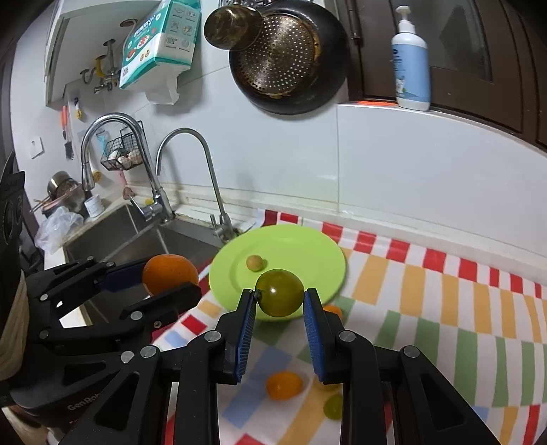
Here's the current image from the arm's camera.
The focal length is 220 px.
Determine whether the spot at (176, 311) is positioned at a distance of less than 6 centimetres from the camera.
no

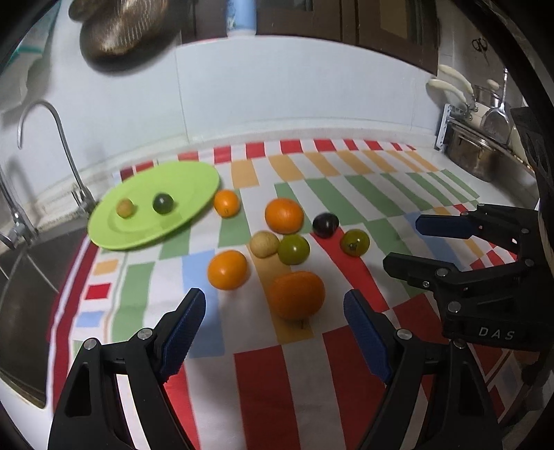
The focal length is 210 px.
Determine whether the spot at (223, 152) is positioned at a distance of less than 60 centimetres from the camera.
yes

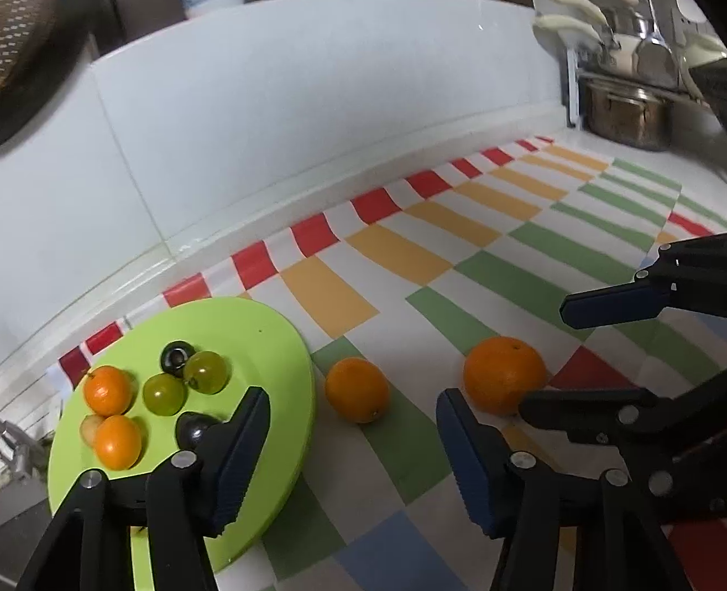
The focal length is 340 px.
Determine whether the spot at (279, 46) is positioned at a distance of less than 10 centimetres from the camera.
no

